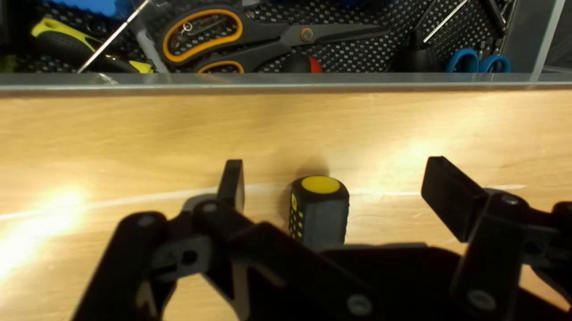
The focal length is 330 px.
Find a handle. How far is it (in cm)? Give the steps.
Location: (323, 218)
Opposite edges: (289, 210), (348, 215)
Size in the image = sqrt((348 - 289)^2 + (215 - 210)^2) = 59 px
True size ≈ 3.3 cm
Depth = focal length * true size / size in the image = 330 * 3.3 / 59 = 18.5 cm
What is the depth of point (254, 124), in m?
0.176
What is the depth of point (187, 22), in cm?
25.1
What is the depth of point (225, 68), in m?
0.277
